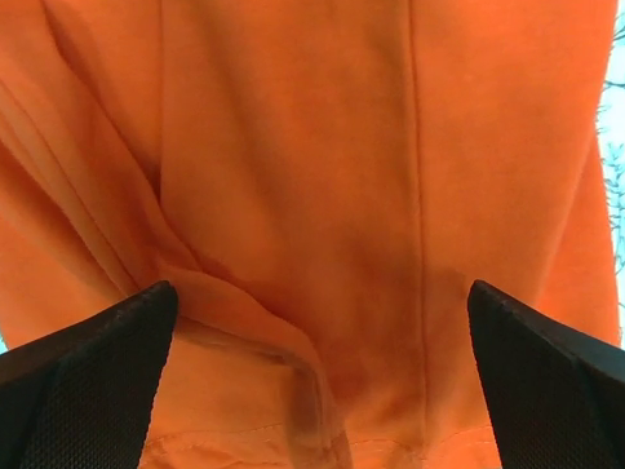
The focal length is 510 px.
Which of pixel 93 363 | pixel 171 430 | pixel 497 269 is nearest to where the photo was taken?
pixel 93 363

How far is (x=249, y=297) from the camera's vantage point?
0.527ft

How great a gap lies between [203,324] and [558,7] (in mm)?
133

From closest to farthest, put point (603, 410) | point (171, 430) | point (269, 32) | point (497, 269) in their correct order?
point (603, 410) < point (269, 32) < point (497, 269) < point (171, 430)

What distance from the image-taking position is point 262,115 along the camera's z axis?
14.2 cm

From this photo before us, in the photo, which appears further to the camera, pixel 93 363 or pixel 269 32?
pixel 269 32

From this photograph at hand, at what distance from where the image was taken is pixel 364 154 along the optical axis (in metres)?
0.15

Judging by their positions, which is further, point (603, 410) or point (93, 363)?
point (93, 363)

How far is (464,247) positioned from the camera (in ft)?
0.50

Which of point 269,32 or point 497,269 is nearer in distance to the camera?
point 269,32

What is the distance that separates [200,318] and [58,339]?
0.06 meters

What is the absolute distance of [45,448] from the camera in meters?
0.08

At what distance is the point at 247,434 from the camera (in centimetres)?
17.8

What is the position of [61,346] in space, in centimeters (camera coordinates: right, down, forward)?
(-4.7, 2.1, 9.5)

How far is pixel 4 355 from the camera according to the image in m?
0.09

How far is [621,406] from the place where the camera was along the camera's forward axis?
0.07 m

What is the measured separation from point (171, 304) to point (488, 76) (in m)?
0.11

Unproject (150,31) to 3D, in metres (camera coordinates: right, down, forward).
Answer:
(-0.045, -0.056, 0.140)

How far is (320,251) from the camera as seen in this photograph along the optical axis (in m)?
0.16

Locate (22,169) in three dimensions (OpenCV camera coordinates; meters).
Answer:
(-0.083, -0.019, 0.146)

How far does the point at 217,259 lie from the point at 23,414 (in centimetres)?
8.5

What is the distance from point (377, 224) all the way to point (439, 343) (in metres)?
0.05

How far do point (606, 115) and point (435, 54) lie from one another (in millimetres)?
54
